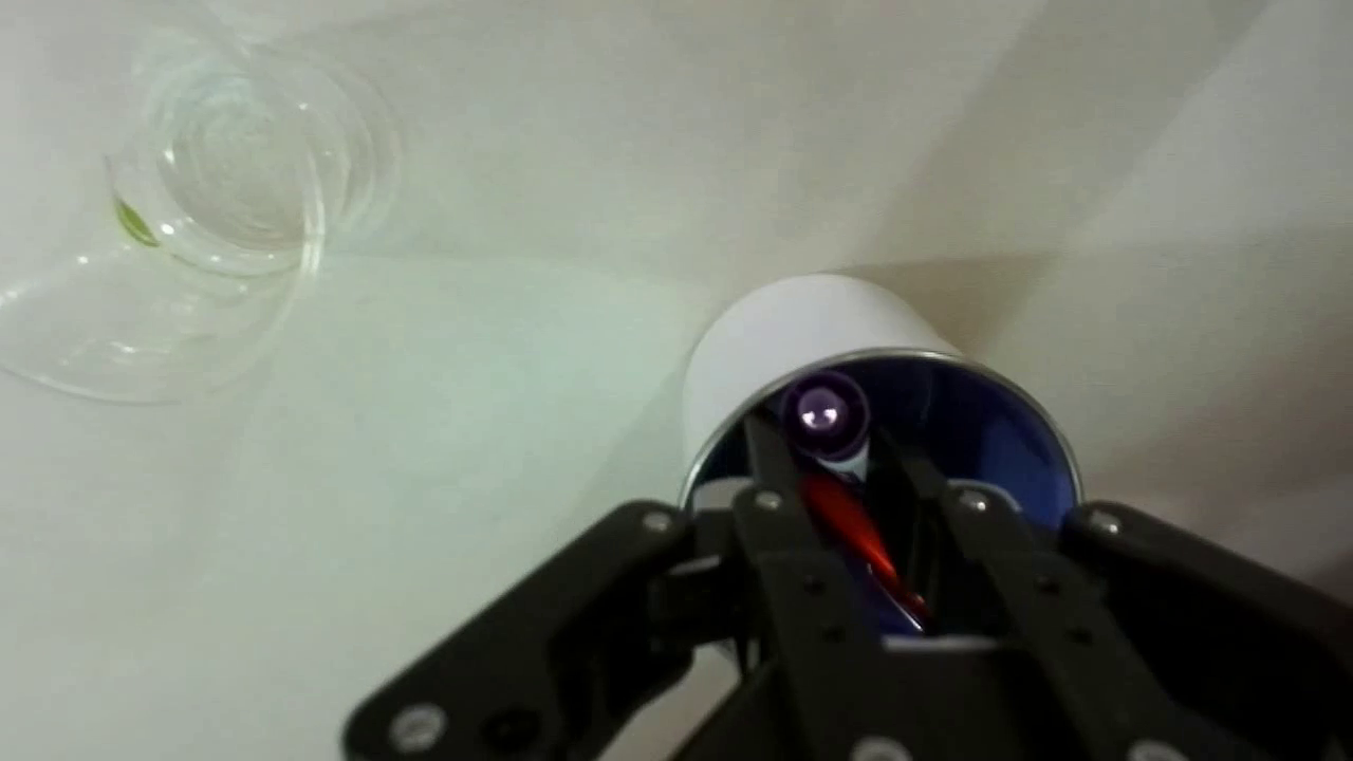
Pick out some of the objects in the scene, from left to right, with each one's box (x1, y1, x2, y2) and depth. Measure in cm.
- clear wine glass: [0, 0, 397, 403], 22.6 cm
- white metal mug: [680, 274, 1080, 507], 19.6 cm

